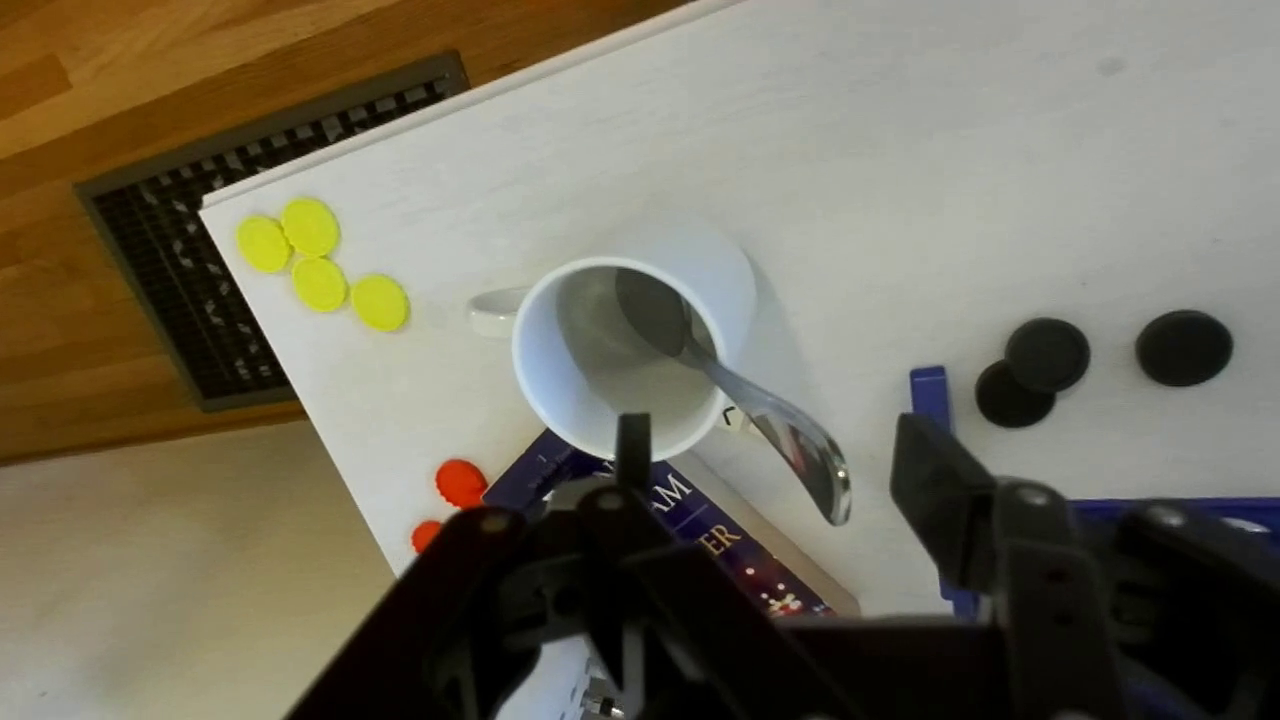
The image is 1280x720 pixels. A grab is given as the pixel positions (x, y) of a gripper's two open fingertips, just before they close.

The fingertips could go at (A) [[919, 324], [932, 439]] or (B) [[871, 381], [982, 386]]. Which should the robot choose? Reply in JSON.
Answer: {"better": "A", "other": "blocked"}

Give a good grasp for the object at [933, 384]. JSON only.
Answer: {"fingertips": [[925, 349], [930, 416]]}

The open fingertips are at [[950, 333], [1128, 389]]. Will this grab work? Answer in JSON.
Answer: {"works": true}

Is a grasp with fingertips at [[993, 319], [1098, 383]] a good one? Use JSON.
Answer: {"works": true}

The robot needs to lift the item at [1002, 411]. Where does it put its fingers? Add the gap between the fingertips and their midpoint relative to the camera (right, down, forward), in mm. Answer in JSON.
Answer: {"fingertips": [[966, 319], [1107, 402]], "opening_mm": 69, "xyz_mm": [169, -2, 317]}

